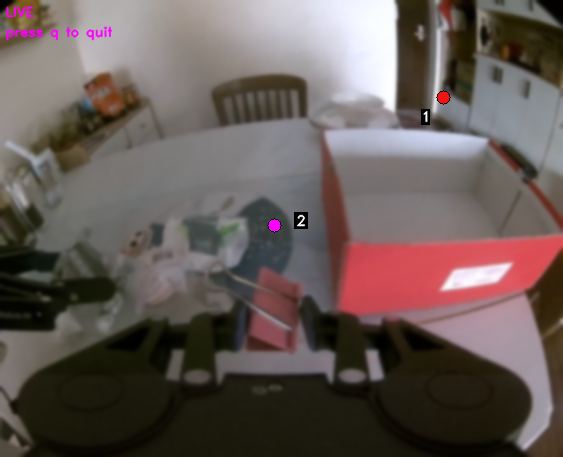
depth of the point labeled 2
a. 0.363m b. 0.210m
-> a
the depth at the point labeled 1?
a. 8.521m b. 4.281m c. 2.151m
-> c
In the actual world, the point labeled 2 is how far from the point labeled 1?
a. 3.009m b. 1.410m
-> a
